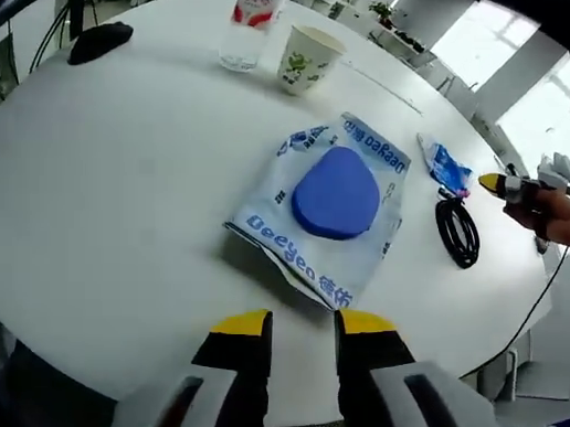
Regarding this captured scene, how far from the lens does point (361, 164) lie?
230mm

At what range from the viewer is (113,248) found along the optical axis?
117mm

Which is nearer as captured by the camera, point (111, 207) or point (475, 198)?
point (111, 207)

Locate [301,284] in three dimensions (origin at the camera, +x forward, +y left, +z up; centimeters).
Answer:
(13.6, -0.9, -4.3)

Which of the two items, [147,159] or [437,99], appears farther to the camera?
[437,99]

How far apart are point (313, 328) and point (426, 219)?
212 mm

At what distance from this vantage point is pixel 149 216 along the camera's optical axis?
0.14m

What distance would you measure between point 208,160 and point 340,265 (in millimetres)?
130

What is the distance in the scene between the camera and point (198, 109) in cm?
19.5

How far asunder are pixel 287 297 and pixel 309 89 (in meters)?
0.24

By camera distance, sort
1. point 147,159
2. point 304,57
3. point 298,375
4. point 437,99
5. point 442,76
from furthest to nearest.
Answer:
point 442,76 → point 437,99 → point 304,57 → point 147,159 → point 298,375

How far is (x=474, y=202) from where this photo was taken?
38.3cm

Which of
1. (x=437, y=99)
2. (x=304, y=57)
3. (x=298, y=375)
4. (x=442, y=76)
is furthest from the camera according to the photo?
(x=442, y=76)

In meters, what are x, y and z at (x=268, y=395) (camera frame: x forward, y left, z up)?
(0.112, 0.013, -0.112)

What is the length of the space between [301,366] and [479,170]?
0.78 meters

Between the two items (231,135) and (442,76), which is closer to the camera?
(231,135)

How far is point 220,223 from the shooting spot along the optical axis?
156mm

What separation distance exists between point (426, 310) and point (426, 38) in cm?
526.5

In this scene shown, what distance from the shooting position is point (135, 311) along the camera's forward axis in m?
0.11

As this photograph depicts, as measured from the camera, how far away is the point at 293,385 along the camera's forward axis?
0.393ft

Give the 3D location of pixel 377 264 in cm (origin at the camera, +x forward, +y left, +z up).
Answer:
(17.7, -7.5, -4.2)

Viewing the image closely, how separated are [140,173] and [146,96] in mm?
96

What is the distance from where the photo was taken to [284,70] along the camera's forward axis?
9.48 inches
